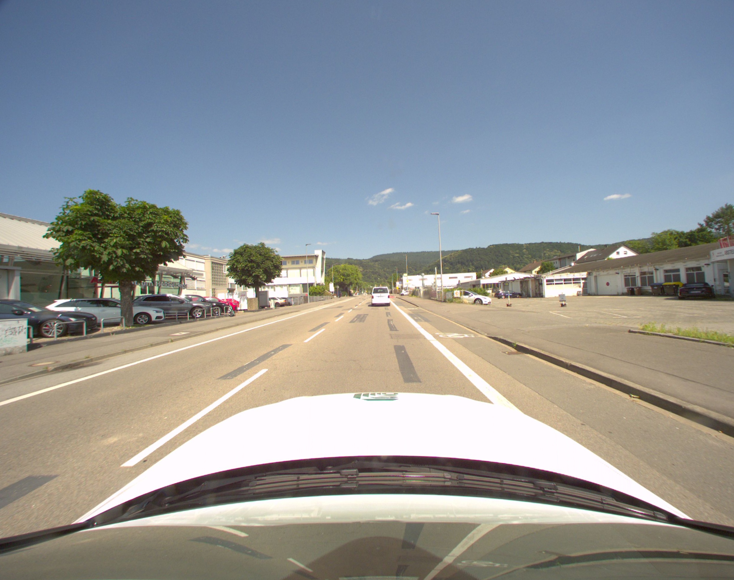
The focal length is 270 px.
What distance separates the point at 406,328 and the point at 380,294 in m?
15.7

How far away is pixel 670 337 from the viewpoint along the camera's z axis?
20.4 ft

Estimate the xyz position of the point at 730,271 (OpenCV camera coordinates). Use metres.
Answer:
(28.05, -1.30, 21.47)

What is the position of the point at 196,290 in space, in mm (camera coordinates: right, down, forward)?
(-28249, 386, 44233)

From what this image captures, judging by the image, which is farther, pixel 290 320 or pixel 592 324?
pixel 290 320

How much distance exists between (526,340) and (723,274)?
32671 mm

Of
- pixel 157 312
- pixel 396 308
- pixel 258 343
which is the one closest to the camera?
pixel 258 343

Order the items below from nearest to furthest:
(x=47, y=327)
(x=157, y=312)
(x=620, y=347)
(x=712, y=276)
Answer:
1. (x=620, y=347)
2. (x=47, y=327)
3. (x=157, y=312)
4. (x=712, y=276)

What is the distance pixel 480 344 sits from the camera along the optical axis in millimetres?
7741

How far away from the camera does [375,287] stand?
1064 inches

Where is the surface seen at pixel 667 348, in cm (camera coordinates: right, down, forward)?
(577, 116, 537)

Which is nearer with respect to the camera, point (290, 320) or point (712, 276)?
point (290, 320)

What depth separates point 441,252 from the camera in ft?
93.2

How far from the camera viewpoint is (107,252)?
1142 centimetres

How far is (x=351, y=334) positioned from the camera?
32.4 feet

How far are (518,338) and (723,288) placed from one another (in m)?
32.6

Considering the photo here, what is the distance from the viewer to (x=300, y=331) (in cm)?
1106

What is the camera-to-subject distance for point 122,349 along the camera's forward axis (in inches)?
356

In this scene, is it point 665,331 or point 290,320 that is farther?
point 290,320

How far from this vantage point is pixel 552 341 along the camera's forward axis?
7.06 meters

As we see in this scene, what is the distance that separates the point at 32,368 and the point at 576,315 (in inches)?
782

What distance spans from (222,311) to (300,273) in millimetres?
48753

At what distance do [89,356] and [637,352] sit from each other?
13.6 metres
